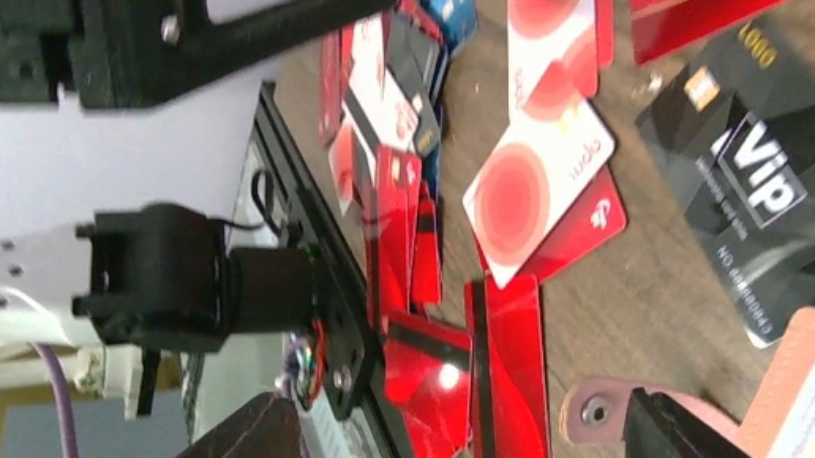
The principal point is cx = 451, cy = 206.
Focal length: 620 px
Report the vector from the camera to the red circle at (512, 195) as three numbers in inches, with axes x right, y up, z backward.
1.0, 0.2, -10.5
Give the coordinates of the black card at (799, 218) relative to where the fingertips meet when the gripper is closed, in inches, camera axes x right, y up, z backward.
3.6, 1.2, -2.7
